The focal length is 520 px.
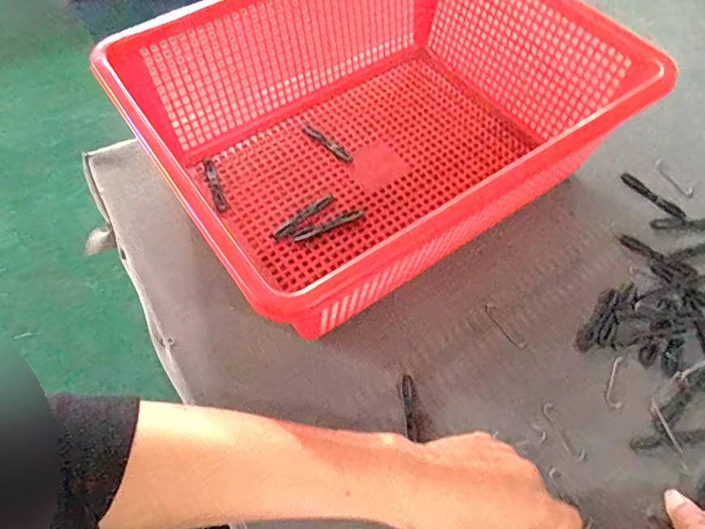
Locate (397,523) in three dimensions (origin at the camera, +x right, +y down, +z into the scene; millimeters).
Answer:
(25, 141, 281)

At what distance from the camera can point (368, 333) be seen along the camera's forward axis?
420 millimetres

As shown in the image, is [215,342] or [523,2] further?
[523,2]

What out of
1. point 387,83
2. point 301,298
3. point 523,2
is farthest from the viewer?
point 387,83

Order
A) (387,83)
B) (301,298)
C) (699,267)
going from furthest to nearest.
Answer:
(387,83), (699,267), (301,298)

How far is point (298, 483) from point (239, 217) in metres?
0.279

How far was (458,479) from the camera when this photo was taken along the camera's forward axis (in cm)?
28.9

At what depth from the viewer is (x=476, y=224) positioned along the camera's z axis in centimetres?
45.3

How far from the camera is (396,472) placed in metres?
0.281

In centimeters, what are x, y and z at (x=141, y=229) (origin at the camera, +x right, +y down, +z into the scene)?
(-19.4, -3.2, 47.5)

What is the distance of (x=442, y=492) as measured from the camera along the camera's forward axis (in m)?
0.282

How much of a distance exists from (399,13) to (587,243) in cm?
33.1

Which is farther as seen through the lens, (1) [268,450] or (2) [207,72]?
(2) [207,72]

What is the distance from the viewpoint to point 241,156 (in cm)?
52.3

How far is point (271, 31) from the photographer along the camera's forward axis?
0.511m

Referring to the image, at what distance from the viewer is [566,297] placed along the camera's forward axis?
1.448 feet

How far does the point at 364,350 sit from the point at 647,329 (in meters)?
0.232

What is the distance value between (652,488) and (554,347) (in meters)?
0.115

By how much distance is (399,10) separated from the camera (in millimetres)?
584

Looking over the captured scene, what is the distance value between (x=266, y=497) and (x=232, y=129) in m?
0.387

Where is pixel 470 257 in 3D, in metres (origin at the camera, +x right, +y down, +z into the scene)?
(0.105, -0.006, 0.458)

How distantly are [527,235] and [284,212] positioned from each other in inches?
8.93

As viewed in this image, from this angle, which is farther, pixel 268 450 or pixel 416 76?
pixel 416 76
